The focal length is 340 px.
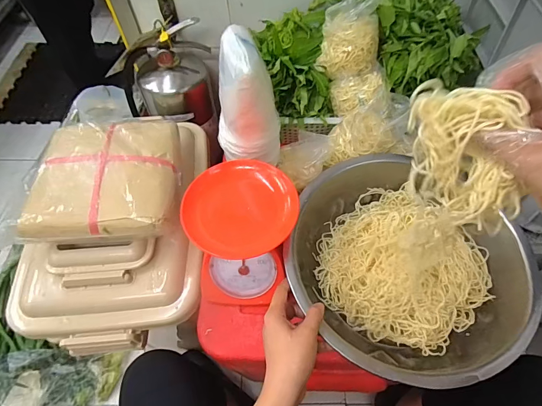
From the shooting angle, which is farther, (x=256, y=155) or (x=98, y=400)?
(x=98, y=400)

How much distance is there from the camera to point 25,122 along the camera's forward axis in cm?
168.3

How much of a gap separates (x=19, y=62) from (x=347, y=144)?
2.042 meters

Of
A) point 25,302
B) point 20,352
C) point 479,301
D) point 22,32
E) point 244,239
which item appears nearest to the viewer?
point 244,239

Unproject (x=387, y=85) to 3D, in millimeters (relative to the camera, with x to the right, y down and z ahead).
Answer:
(215, -216, 614)

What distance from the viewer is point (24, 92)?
174.1 centimetres

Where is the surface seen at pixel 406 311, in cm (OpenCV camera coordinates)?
(20.8, 16.6, 50.7)

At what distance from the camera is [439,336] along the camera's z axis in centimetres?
49.9

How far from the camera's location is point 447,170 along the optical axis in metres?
0.276

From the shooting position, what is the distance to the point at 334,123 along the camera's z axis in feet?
2.124

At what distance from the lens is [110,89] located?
1.023 m

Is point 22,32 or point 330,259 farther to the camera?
point 22,32

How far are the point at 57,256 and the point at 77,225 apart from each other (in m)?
0.093

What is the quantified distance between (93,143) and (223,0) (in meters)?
0.442

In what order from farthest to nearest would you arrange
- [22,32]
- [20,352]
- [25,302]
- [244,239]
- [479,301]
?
[22,32] > [20,352] > [25,302] > [479,301] > [244,239]

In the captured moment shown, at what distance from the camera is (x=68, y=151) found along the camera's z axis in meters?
0.600

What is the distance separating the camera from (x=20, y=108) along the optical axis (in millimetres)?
1705

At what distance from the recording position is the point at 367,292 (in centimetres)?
53.2

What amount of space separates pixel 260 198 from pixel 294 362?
215mm

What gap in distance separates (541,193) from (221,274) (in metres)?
0.444

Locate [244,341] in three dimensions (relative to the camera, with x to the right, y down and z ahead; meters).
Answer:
(-0.043, 0.227, 0.560)

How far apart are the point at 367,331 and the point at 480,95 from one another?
39.8 centimetres

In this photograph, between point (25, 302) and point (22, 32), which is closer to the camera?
point (25, 302)
